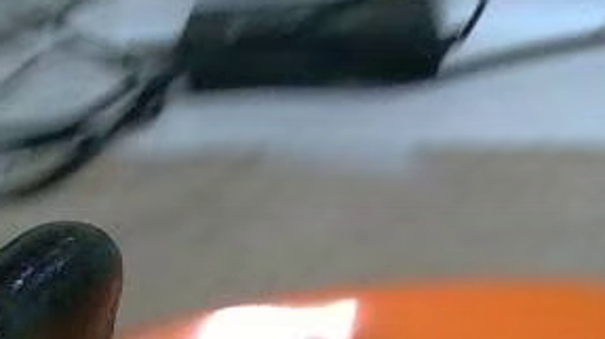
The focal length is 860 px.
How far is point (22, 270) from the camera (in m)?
0.08
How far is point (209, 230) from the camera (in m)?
0.35
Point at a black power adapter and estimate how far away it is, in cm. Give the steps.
Position in the image: (329, 43)
Opposite edges: (177, 51), (442, 36)
Span in pixels = √((442 − 177)² + (51 − 36)²) = 265 px
Physical span ≈ 13.9 cm
Distance from the camera = focal length × physical span / span in pixels = 860 × 13.9 / 265 = 45.1 cm
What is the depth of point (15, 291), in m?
0.08
